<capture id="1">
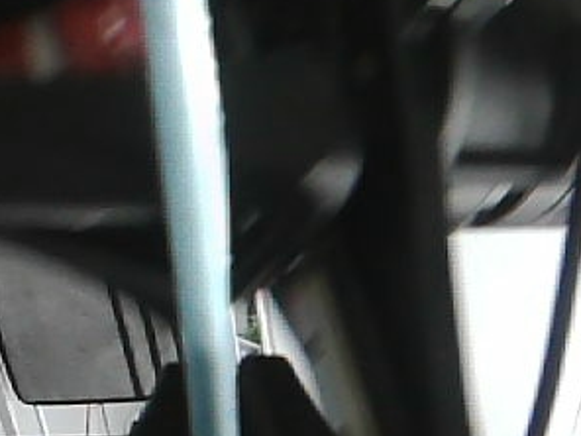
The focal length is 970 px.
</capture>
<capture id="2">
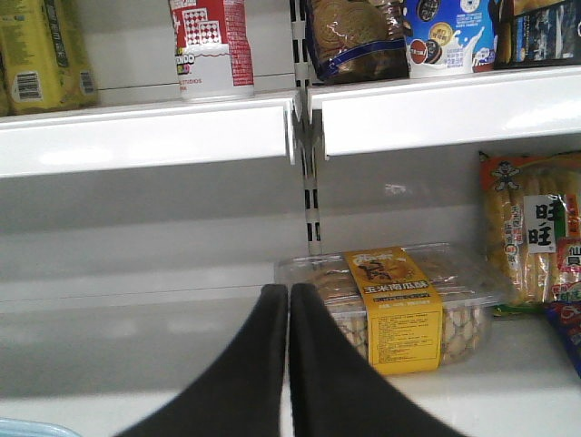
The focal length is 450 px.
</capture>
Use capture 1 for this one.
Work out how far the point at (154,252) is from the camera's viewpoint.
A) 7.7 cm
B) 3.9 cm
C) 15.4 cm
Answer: C
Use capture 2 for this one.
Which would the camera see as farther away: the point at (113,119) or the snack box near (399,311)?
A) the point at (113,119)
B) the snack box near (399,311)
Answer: B
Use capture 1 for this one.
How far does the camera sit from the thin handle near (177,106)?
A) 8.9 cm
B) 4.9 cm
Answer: A
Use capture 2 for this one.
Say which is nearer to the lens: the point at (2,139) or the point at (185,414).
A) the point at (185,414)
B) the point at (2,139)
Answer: A
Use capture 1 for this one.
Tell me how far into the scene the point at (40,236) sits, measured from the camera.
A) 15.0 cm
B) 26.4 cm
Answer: A
